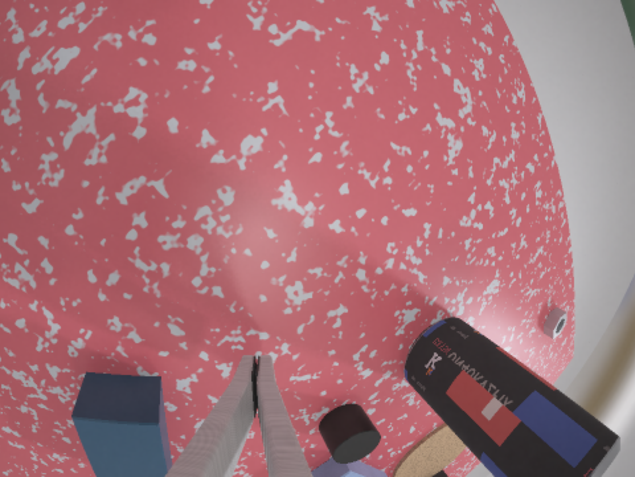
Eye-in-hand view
**up/down in my cam frame to face the coaster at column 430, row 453**
down

**How far does the can at column 506, row 407 lie from the point of view of this shot in meters?**
0.108

**sideways move needed to align with the cylinder at column 348, row 433 in meters? Count left as positive.**
-0.048

**Looking down the gripper's axis, how far ahead of the tips is the nut in meters?**
0.084

**Compute the up-down displacement of pixel column 212, row 329 from the gripper's pointing axis in the end effector's frame. Report lengths in meters. Use signs: + is up.**
0.021

